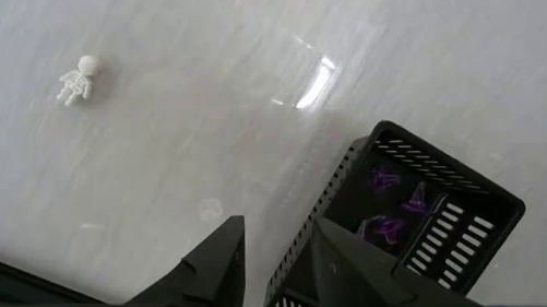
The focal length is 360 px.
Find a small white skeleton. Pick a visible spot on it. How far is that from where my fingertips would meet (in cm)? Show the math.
Where the fingertips would meet: at (280, 232), depth ≈ 11.0 cm
Small white skeleton: at (78, 81), depth ≈ 22.4 cm
Ahead = object depth − fingertip depth = 22.4 − 11.0 = 11.4 cm
Right of the fingertips ≈ -11.8 cm
Down from the fingertips ≈ -7.6 cm
Straight-line distance = √(ahead² + right² + down²) = √(11.4² + (-11.8)² + (-7.6)²) = 18.1 cm
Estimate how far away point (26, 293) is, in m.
0.248
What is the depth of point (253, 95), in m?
0.241
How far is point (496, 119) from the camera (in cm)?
25.6
